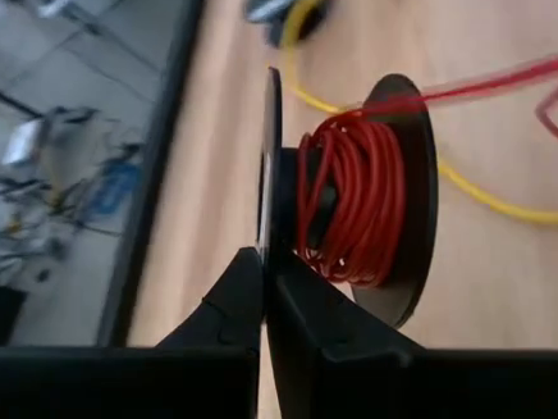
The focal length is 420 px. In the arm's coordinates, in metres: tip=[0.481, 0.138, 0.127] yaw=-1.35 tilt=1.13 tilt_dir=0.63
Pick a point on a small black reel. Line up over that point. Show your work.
Small black reel: at (376, 201)
Where the gripper would land: (426, 356)
Offset right in the picture: about 0.031 m, after correcting for the viewing angle (in raw pixels, the point is left of the landing spot)
Offset up in the picture: about 0.009 m
Picture right, in the arm's axes = (cos(yaw), sin(yaw)) = (cos(-1.35), sin(-1.35)) = (0.219, -0.976)
Picture up, in the arm's axes = (-sin(yaw), cos(yaw)) = (0.976, 0.219)
Move = offset right * picture right + offset up * picture up = 0.031 * (0.219, -0.976) + 0.009 * (0.976, 0.219) = (0.016, -0.028) m
Target = tip + move = (0.481, 0.138) + (0.016, -0.028) = (0.497, 0.110) m
Length of the move = sqrt(0.016^2 + (-0.028)^2) = 0.032 m
Lined up before moving (within 0.02 m)? 0.032 >= 0.02, so no
